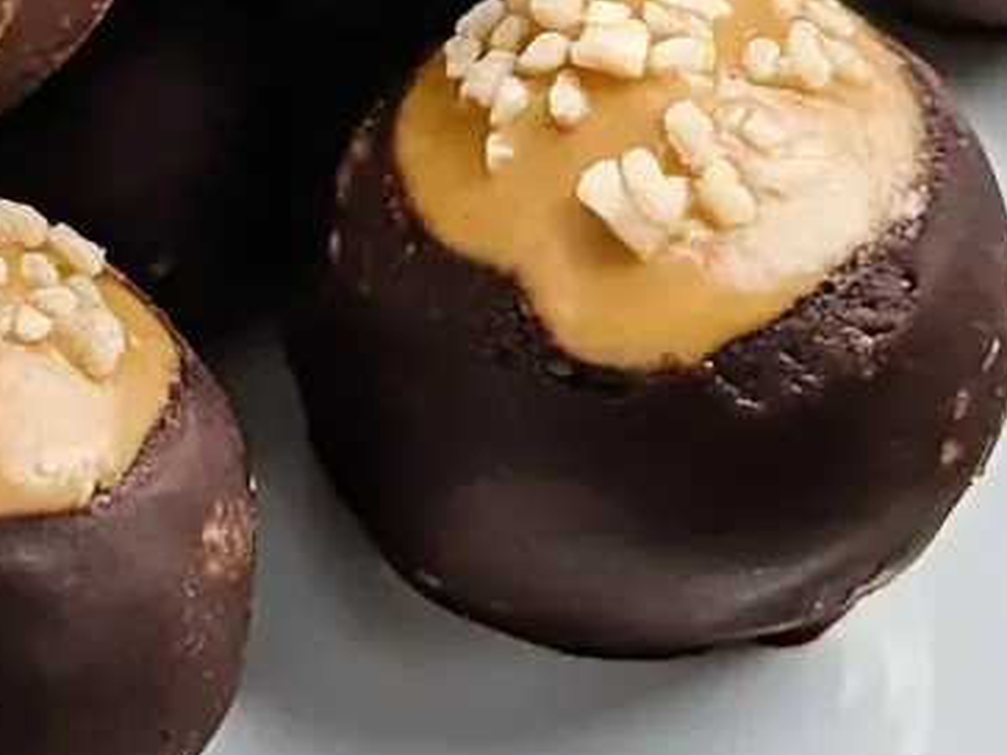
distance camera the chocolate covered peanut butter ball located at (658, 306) The camera is 21.1 centimetres from the chocolate covered peanut butter ball located at (658, 306).
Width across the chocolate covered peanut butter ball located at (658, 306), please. 3.1 centimetres, roughly.
